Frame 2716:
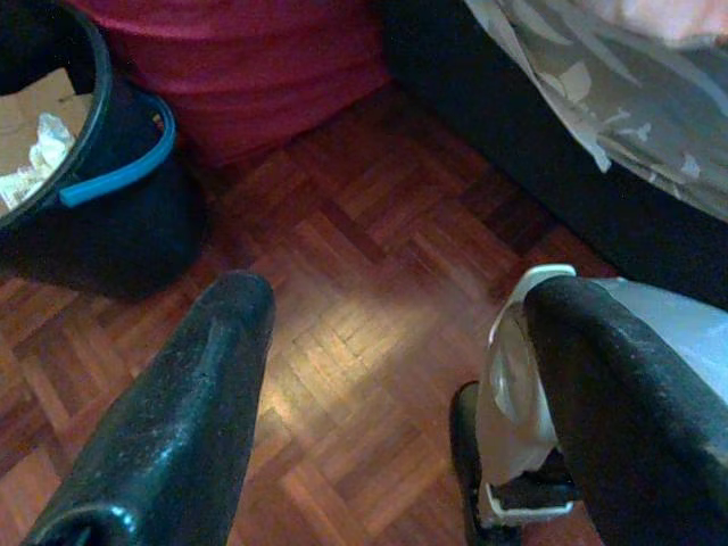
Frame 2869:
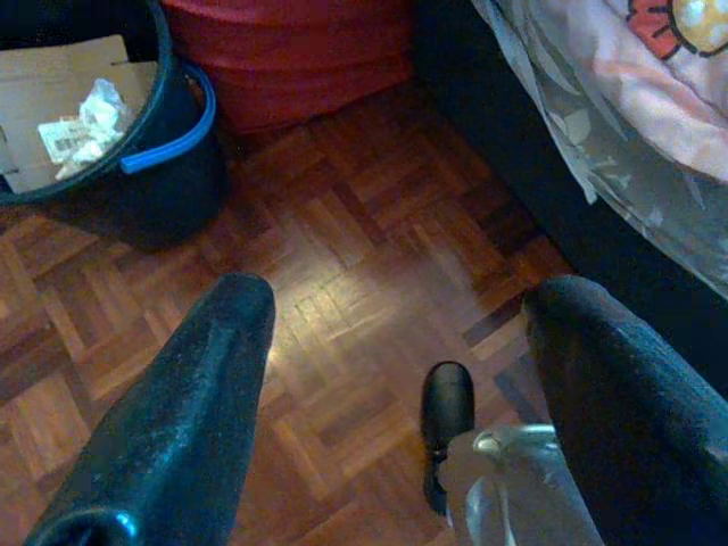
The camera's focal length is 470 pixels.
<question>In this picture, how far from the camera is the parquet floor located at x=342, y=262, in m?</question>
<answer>0.711</answer>
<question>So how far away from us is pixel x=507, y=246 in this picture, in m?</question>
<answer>0.703</answer>
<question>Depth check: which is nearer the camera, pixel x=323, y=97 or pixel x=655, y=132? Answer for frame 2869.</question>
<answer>pixel x=655, y=132</answer>
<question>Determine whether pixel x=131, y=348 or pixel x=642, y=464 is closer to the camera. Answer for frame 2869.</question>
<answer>pixel x=642, y=464</answer>
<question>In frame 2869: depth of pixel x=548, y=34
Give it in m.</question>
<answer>0.403</answer>
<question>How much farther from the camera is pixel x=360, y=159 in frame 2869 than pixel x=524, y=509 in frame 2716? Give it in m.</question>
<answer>0.398</answer>
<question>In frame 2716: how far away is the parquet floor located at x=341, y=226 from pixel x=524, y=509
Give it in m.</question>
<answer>0.429</answer>
